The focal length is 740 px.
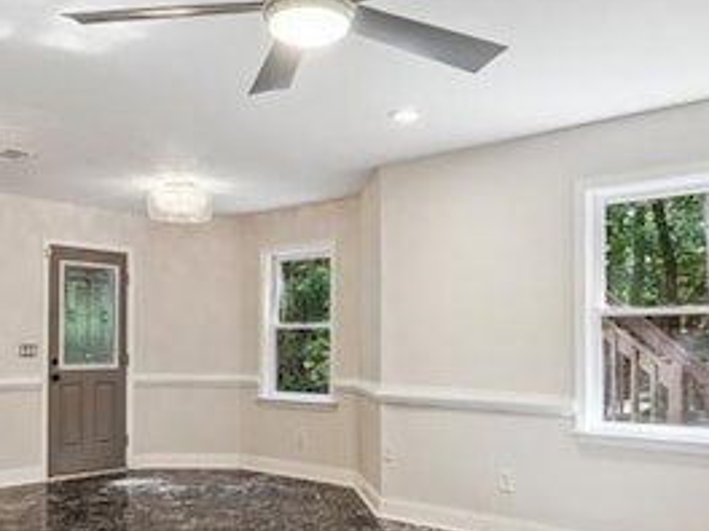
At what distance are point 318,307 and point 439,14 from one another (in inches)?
164

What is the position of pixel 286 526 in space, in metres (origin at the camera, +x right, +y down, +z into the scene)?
(-0.48, 1.79, 4.85)

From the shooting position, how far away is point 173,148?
16.1 feet

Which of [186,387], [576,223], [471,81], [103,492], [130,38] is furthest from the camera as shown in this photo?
[186,387]

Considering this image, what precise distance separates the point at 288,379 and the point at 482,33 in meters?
4.48

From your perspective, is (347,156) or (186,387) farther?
(186,387)

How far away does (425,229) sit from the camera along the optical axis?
524cm

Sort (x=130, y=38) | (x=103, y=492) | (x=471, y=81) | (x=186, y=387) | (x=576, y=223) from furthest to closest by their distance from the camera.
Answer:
(x=186, y=387), (x=103, y=492), (x=576, y=223), (x=471, y=81), (x=130, y=38)

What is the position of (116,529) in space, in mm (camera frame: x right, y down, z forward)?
(-1597, 1772, 4666)

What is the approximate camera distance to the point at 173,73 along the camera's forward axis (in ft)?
11.7

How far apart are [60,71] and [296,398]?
409 centimetres

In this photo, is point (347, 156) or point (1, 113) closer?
point (1, 113)

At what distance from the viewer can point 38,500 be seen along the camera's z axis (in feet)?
18.0

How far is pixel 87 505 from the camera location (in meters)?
5.34

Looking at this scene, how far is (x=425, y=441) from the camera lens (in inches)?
200

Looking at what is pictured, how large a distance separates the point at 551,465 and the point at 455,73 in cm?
241

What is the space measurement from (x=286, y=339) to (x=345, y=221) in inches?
52.3

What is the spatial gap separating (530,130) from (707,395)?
1.84 m

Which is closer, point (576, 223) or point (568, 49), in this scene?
point (568, 49)

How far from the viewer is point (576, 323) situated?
14.8ft

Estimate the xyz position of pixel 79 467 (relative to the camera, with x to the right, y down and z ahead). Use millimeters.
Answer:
(-2585, 1901, 6554)

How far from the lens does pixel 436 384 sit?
5079mm

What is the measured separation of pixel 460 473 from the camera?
4.89 m
